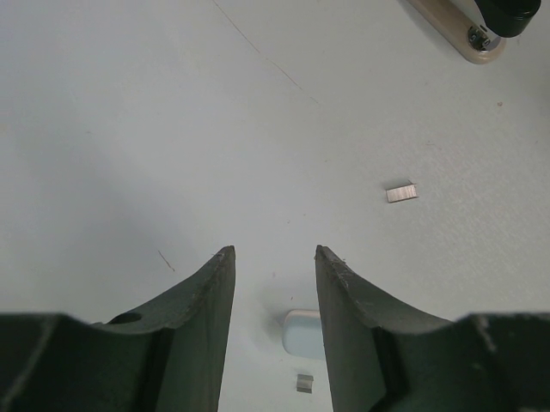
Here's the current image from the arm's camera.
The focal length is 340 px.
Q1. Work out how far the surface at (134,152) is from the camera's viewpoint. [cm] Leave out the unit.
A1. 32.4

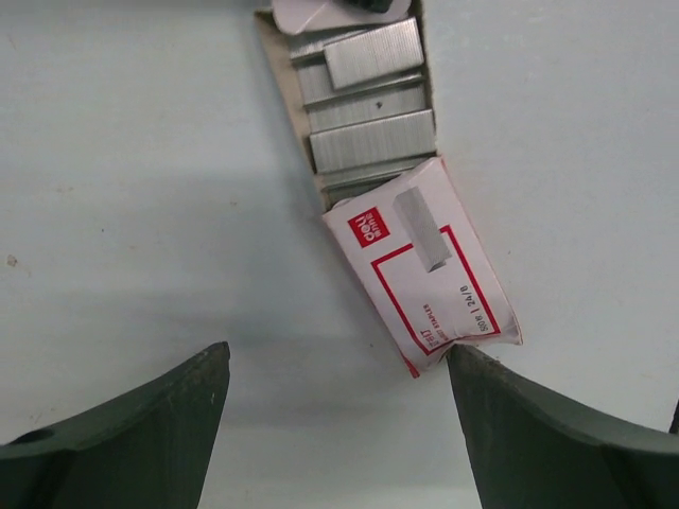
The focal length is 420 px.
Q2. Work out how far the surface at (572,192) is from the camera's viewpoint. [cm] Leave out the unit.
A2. 13.4

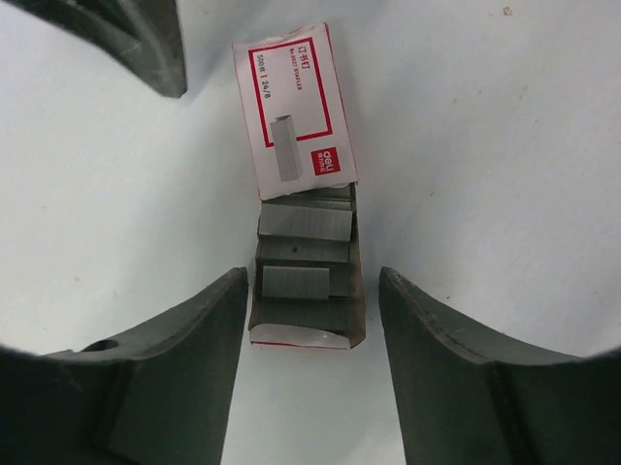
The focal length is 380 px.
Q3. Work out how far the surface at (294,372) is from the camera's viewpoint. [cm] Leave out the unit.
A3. 15.0

